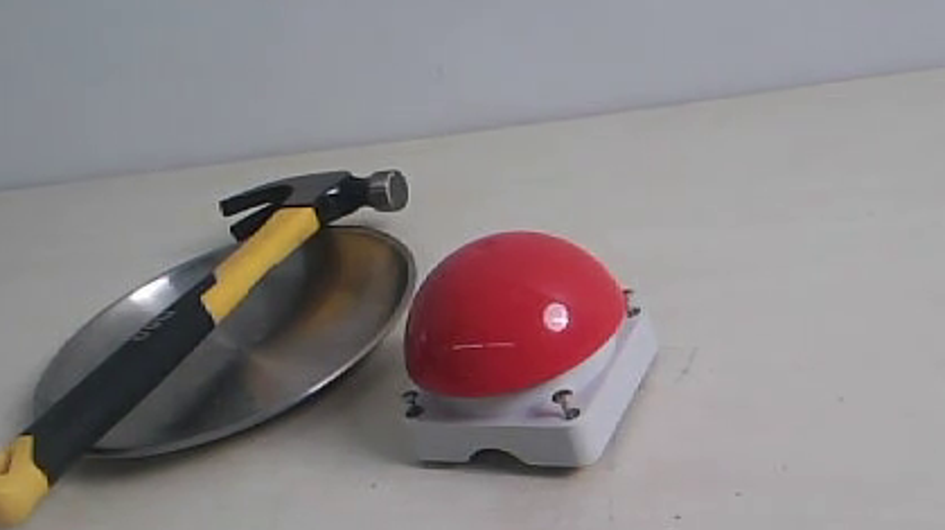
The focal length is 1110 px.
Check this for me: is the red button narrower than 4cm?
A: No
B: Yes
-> A
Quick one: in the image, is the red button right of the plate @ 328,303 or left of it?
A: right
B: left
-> A
